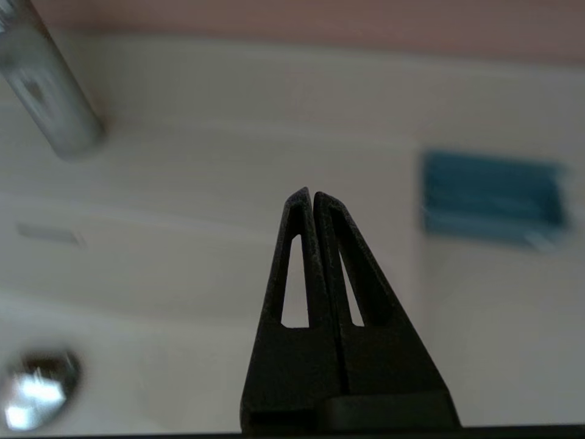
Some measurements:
Judging by eye, the spot at pixel (430, 133) is 15 inches from the camera.
Measured from the camera, the spot at pixel (404, 67) is 14 inches away.
Measured from the camera, the spot at pixel (384, 97) is 15 inches away.
The distance from the camera to the spot at pixel (260, 119) exceeds that to the spot at pixel (459, 272) by 3 inches.
The vector from the spot at pixel (404, 67) to the spot at pixel (70, 226) has a length of 14 inches.
The depth of the spot at pixel (95, 305) is 14 inches.
The z-distance from the camera to the spot at pixel (70, 226) is 15 inches.
